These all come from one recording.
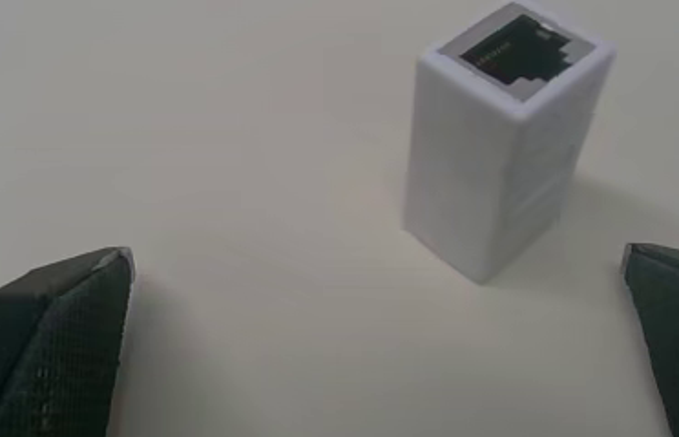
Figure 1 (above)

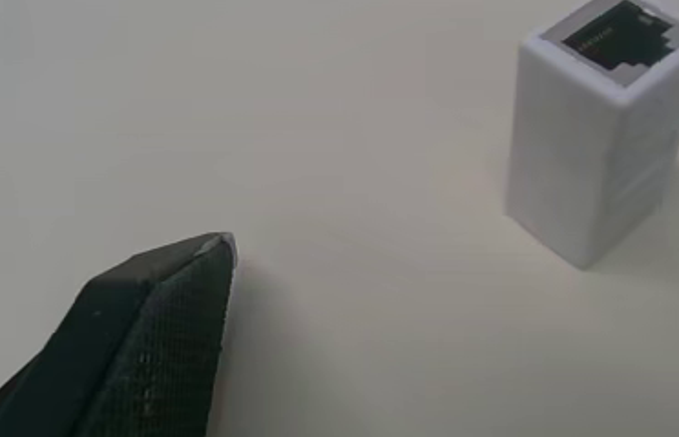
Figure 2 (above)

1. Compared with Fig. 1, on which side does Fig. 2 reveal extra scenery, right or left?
Left.
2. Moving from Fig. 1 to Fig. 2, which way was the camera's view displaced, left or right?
Left.
